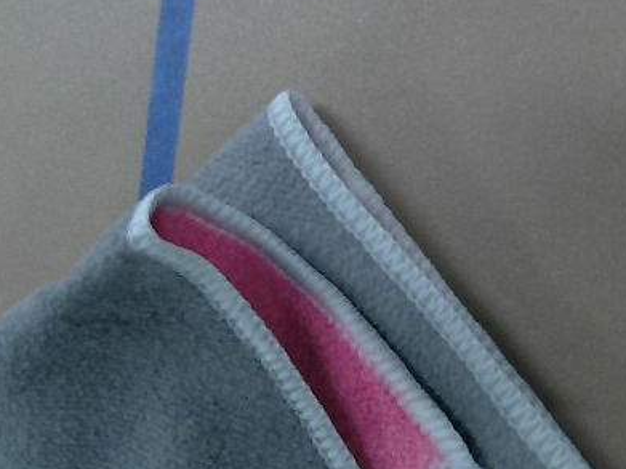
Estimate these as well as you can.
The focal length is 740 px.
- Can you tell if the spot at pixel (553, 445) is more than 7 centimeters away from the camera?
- yes
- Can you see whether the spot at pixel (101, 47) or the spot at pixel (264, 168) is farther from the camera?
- the spot at pixel (101, 47)
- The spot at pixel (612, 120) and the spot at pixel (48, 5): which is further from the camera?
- the spot at pixel (48, 5)
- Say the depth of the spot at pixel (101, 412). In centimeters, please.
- about 17.3 centimeters
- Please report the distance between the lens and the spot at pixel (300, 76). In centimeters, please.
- about 17.8 centimeters
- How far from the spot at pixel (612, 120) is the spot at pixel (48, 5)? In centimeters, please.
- about 15.2 centimeters
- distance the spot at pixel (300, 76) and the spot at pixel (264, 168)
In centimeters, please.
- about 2.7 centimeters
